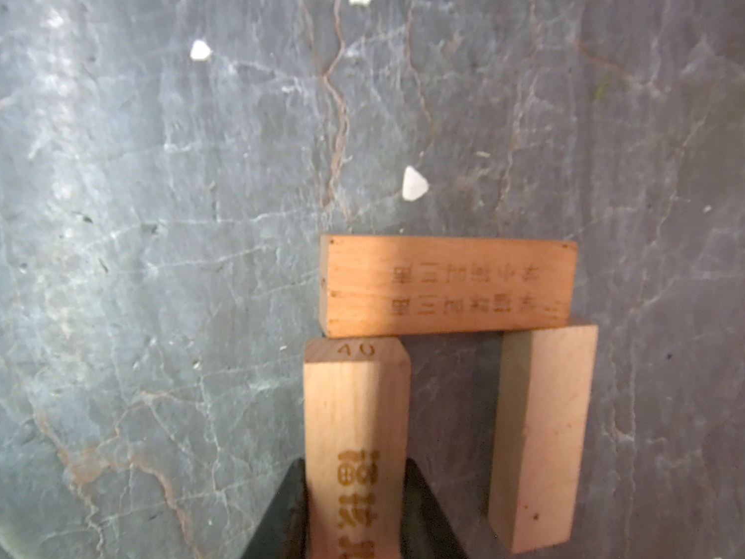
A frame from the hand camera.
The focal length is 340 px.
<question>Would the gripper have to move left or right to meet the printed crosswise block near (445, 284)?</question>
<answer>Right</answer>
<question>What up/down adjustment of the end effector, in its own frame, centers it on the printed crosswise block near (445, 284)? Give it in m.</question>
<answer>0.048 metres up</answer>
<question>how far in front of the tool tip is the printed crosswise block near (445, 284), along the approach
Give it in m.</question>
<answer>0.022 metres</answer>
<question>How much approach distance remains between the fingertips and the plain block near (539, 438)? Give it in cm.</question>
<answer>1.6 centimetres</answer>
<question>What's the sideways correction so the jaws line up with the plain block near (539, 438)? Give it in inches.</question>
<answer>2.4 inches right</answer>
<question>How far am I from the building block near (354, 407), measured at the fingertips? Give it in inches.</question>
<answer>1.2 inches</answer>
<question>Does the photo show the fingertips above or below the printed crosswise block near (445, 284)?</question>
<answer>Below</answer>
